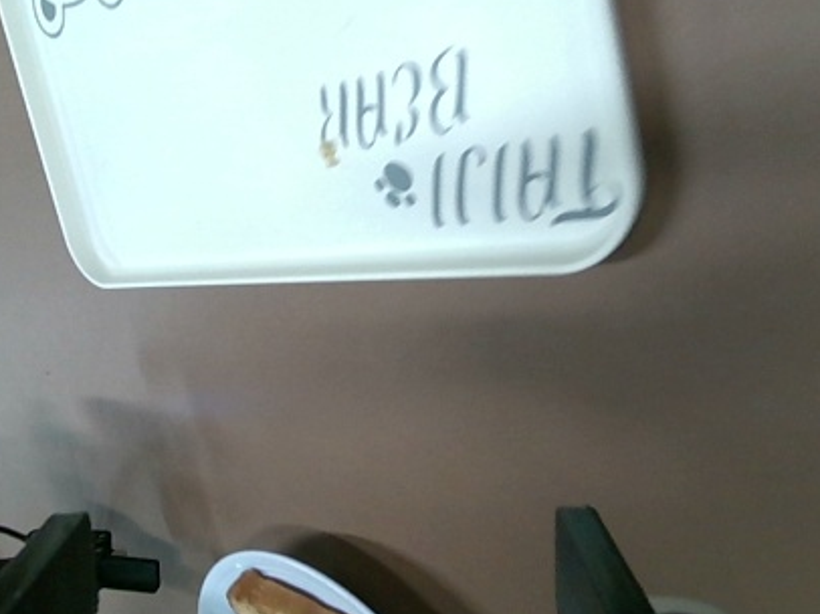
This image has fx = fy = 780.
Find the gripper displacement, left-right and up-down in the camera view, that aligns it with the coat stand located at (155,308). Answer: I don't see any coat stand in this image.
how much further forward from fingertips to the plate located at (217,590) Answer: 27.2 cm.
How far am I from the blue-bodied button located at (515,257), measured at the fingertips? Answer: I can't see the blue-bodied button here.
